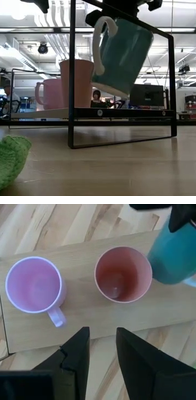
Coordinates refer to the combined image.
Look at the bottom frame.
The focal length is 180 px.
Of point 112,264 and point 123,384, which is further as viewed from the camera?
point 123,384

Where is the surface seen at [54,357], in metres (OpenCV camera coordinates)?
(-0.017, 0.021, 0.066)

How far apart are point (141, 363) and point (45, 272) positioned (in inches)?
11.86

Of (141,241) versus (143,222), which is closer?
(141,241)

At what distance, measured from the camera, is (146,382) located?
0.066m

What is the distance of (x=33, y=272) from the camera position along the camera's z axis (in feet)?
1.054

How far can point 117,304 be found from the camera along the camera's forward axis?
1.178ft

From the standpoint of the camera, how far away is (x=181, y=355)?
404 millimetres

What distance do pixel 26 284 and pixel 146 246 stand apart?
25.4cm

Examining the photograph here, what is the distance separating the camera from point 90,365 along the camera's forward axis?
1.282 ft

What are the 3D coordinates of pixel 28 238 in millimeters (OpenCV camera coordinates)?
(-163, -150, 403)

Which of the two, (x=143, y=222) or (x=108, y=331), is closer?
(x=108, y=331)

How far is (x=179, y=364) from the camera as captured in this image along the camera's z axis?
6.4 cm

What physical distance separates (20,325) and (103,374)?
208 millimetres

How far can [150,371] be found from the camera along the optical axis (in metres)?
0.062

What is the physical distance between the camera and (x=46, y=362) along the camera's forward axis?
0.063 meters

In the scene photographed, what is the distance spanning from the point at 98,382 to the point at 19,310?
232 mm
